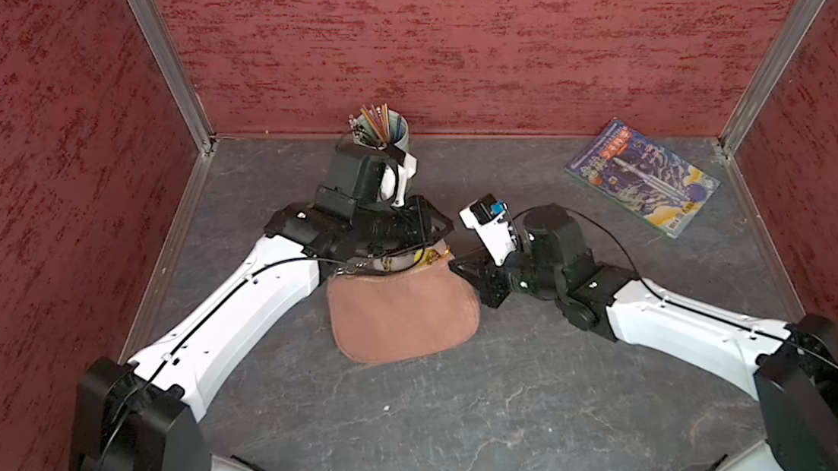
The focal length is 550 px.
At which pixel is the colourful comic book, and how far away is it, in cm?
(618, 161), 118.6 cm
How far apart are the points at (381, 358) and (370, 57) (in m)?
0.58
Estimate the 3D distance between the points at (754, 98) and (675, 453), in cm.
73.8
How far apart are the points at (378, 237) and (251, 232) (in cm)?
49.6
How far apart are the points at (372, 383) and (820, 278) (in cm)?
80.6
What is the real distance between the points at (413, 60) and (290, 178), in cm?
35.8
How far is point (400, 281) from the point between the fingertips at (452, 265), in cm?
9.3
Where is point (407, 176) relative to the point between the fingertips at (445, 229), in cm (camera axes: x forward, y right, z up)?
-4.6, -5.2, 7.5
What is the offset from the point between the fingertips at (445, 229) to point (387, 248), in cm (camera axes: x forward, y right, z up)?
-10.2, -7.4, -1.8
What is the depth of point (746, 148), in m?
1.23
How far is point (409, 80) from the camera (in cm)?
115.3
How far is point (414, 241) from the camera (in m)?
0.70
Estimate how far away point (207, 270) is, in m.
1.03
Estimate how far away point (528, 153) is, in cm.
121.5
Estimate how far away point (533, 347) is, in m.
0.93
